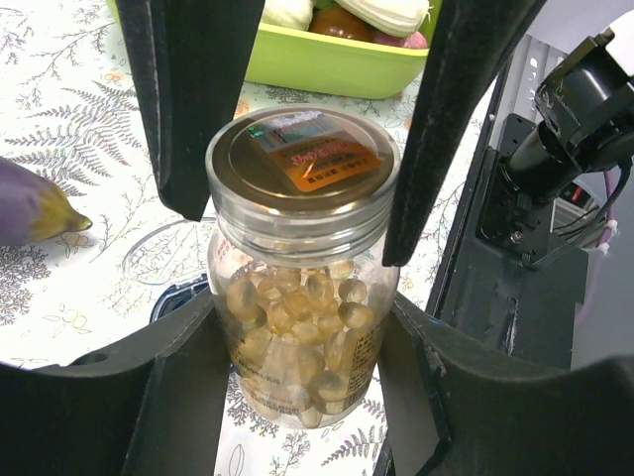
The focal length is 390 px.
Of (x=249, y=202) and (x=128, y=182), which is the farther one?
(x=128, y=182)

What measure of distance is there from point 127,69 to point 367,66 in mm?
235

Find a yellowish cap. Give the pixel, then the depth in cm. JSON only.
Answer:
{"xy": [302, 160], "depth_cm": 7.5}

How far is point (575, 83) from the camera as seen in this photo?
0.992 feet

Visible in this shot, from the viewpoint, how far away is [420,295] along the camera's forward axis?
327mm

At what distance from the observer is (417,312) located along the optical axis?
10.6 cm

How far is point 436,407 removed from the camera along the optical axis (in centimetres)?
7.2

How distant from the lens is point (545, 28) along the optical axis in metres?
0.553

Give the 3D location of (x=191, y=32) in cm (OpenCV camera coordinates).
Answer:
(-2.1, -3.7, 6.8)

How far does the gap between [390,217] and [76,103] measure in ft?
1.237

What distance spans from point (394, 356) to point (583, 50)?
1.051ft

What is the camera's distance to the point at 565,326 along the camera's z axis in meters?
0.341

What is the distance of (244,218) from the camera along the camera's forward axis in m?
0.069

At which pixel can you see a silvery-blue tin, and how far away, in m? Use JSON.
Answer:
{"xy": [173, 298], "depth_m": 0.269}

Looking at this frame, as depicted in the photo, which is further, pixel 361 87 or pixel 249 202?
pixel 361 87

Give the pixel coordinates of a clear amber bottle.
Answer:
[298,328]

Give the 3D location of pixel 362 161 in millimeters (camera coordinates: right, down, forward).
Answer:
(10, -16, 75)

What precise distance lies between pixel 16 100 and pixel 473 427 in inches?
16.75

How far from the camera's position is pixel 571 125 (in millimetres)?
312

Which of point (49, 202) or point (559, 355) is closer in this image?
point (49, 202)
